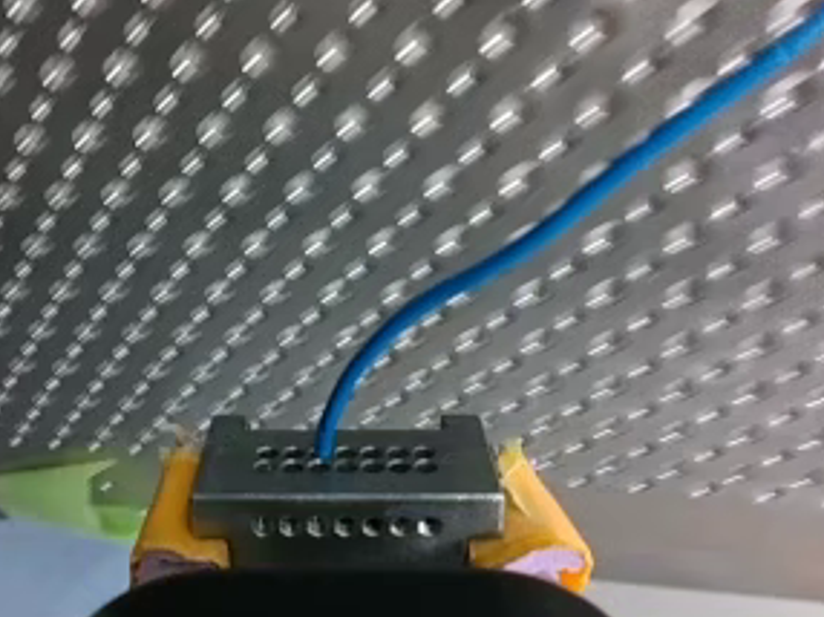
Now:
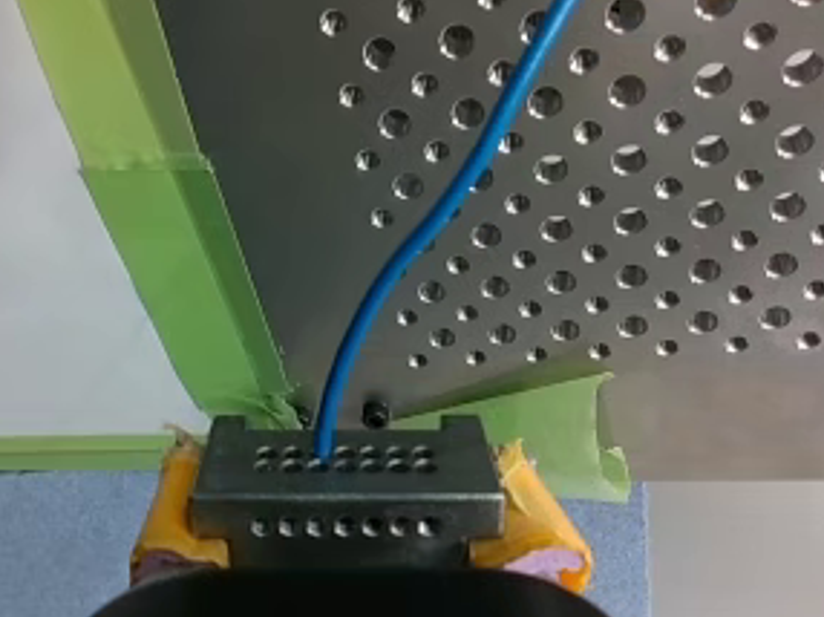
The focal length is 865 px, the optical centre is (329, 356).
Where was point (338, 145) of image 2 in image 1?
out of view
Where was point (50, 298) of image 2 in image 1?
out of view
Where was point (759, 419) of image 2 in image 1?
hidden
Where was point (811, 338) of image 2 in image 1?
hidden
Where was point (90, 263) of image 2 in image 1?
out of view
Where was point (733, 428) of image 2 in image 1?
hidden
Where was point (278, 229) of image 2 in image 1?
out of view
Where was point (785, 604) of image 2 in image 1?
out of view
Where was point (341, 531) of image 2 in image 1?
moved
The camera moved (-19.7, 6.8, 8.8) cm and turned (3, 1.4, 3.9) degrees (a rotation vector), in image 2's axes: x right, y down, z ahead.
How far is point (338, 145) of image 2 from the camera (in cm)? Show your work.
In image 1: out of view, so can't triangulate
Depth ~ 25.0 cm
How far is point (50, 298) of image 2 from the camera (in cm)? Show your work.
In image 1: out of view, so can't triangulate
Depth ~ 32.1 cm
